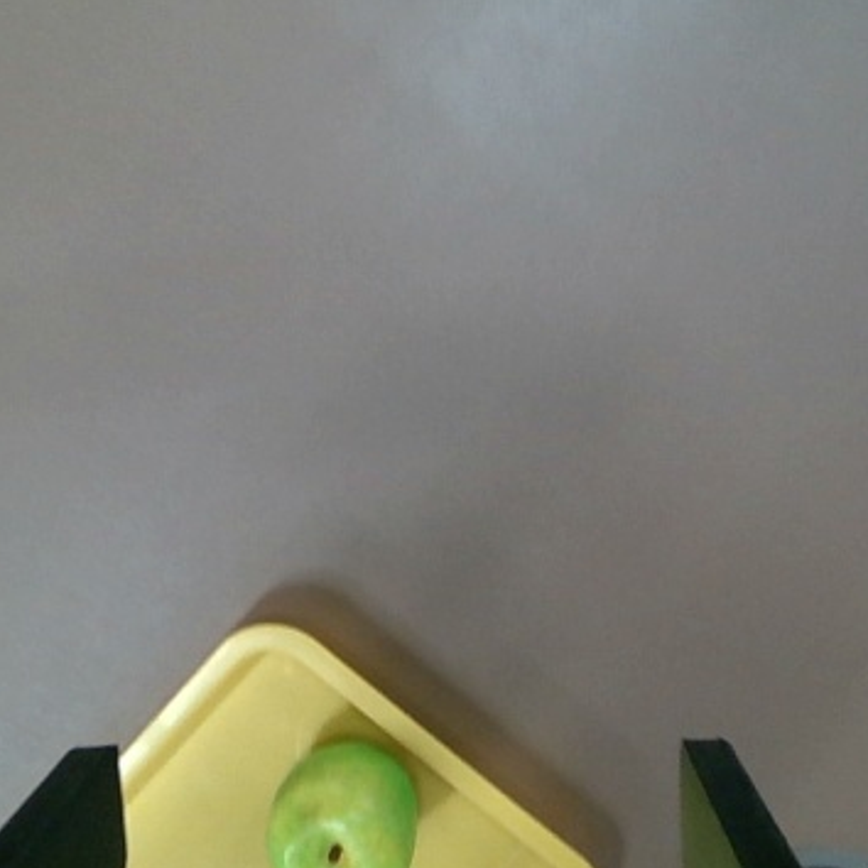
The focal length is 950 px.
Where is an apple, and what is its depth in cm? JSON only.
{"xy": [344, 829], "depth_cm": 47.1}
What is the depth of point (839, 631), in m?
0.521
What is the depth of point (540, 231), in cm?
47.9
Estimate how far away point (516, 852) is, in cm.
54.8
